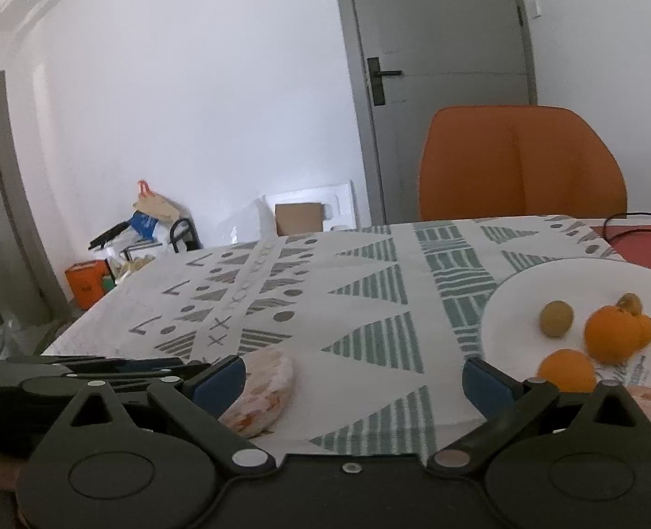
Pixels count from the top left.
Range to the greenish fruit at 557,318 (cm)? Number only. 20.2
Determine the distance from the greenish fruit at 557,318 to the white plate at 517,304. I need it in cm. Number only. 3.2
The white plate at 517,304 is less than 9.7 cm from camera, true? No
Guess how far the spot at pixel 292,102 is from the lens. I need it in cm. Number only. 153.4
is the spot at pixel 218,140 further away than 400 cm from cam No
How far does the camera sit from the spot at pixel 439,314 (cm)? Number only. 27.2
